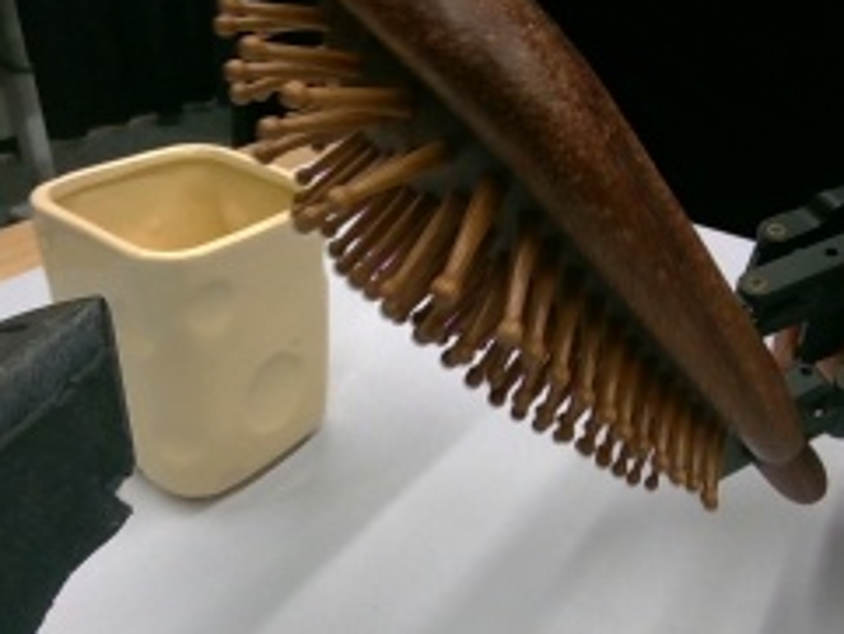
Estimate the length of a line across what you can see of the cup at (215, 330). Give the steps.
Actual size ≈ 12.9 cm
Edge pixels: (134, 156), (275, 457)
Size in the image = √((275 - 134)² + (457 - 156)²) = 332 px
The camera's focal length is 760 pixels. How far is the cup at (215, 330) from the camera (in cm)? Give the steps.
Distance from the camera = focal length · actual size / size in the image = 760 · 12.9 / 332 = 29.5 cm
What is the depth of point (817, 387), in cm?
18.5
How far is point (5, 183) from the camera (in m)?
2.009
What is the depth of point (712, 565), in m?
0.293
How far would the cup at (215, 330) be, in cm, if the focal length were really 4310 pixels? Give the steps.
Distance from the camera = focal length · actual size / size in the image = 4310 · 12.9 / 332 = 167.5 cm
